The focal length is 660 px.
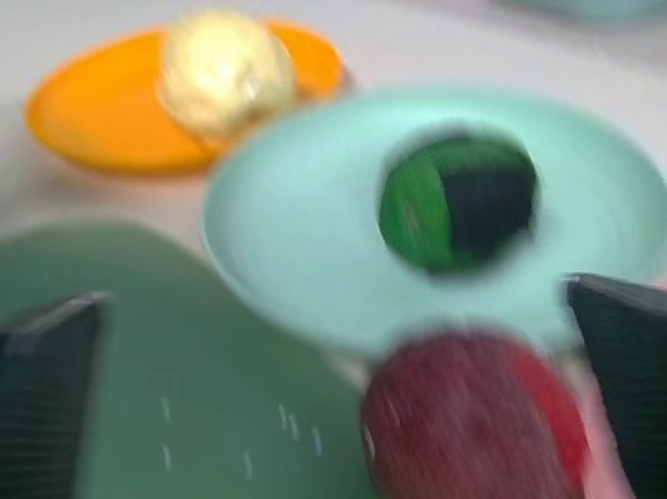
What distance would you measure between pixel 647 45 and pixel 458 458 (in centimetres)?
38.5

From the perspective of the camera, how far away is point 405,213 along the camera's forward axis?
0.243 metres

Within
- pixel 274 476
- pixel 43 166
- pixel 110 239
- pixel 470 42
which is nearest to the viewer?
pixel 274 476

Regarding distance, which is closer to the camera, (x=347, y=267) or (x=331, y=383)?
(x=331, y=383)

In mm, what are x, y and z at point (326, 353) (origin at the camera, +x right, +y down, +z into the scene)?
(-3, 37, 234)

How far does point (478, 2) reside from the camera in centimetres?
53.3

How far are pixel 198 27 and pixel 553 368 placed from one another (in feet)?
0.809

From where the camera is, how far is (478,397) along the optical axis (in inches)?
6.15

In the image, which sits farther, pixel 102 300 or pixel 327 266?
pixel 327 266

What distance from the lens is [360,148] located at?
13.44 inches

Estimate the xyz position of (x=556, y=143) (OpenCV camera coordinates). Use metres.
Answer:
(0.102, -0.049, 0.315)

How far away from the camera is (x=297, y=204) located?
30.9 centimetres

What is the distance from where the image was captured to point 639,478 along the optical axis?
0.082 m

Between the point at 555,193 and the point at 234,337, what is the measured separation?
0.509 feet

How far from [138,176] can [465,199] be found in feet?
0.626

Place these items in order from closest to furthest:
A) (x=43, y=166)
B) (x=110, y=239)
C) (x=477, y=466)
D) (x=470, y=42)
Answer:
1. (x=477, y=466)
2. (x=110, y=239)
3. (x=43, y=166)
4. (x=470, y=42)

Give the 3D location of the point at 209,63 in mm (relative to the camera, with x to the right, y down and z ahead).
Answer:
(-60, -91, 318)

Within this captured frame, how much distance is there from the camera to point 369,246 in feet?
0.923

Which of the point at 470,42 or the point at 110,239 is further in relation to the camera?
the point at 470,42

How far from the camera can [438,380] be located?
161 millimetres

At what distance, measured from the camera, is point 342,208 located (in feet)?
1.002

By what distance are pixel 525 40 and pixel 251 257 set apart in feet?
0.954

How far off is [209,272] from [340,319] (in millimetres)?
65
